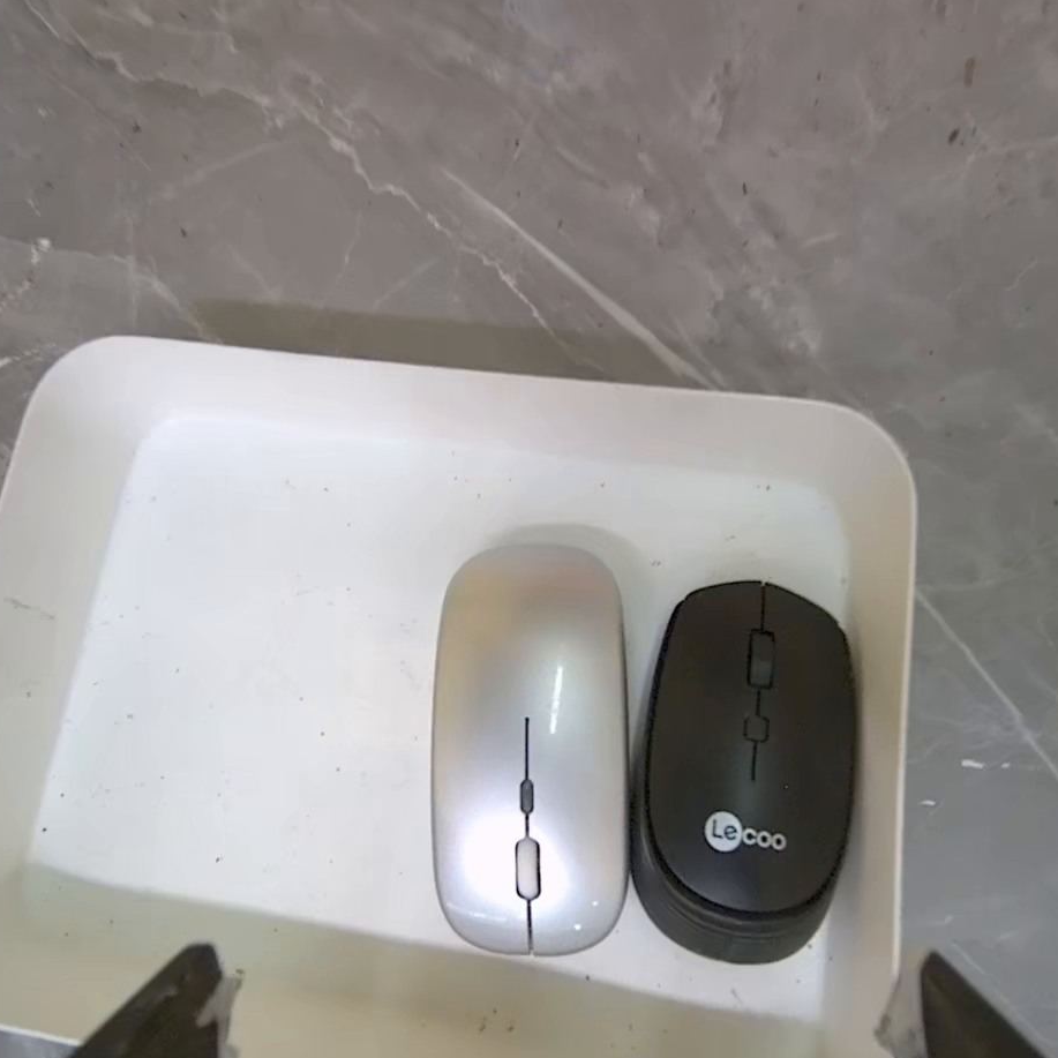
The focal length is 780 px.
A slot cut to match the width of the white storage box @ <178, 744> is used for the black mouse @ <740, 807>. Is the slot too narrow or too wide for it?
too wide

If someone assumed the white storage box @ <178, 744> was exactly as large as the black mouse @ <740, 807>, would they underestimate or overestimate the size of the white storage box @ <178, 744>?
underestimate

